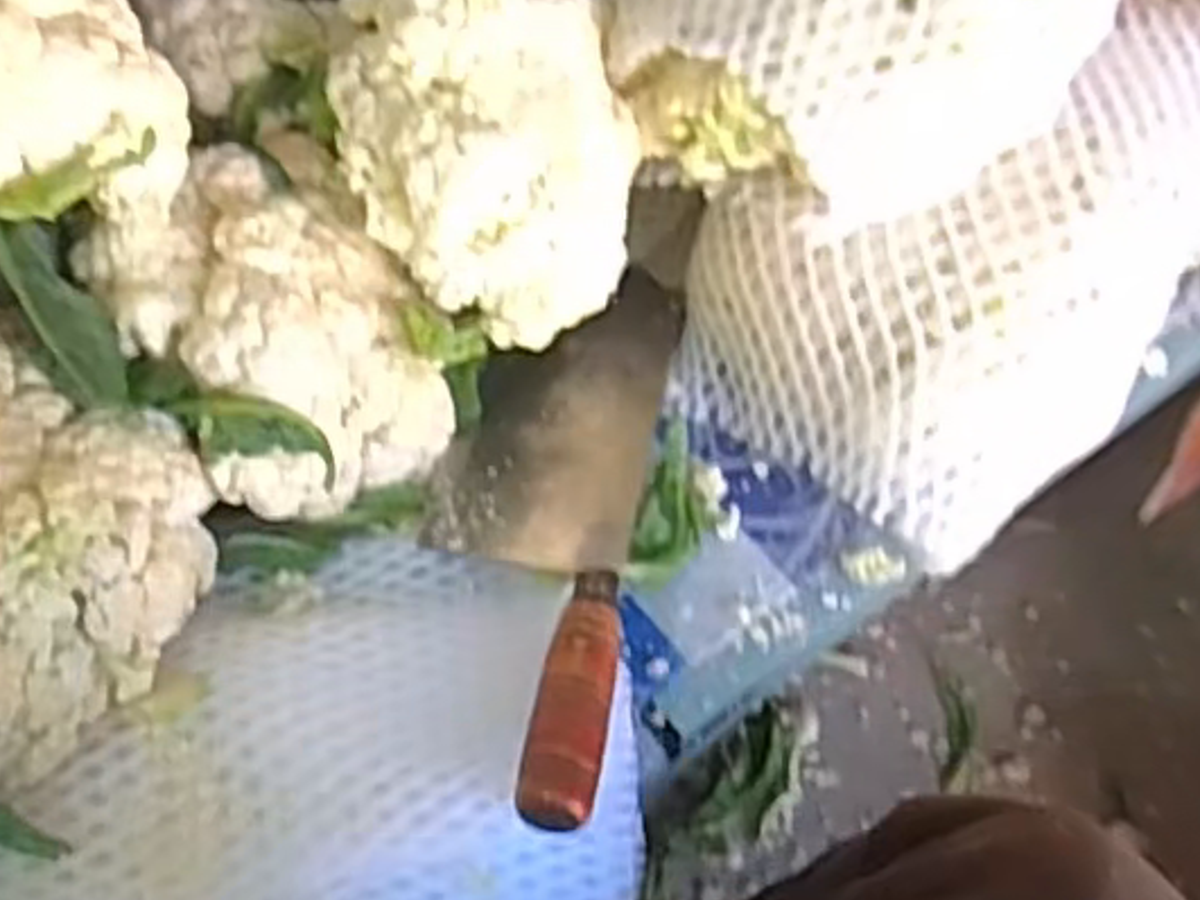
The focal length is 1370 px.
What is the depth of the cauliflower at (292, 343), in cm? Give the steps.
Edges: (198, 148), (407, 483)
True size: about 15.8 cm
Apparent size = sqrt((407 - 198)^2 + (483 - 148)^2) = 395 px
Depth = focal length * true size / apparent size = 1370 * 15.8 / 395 = 54.8 cm
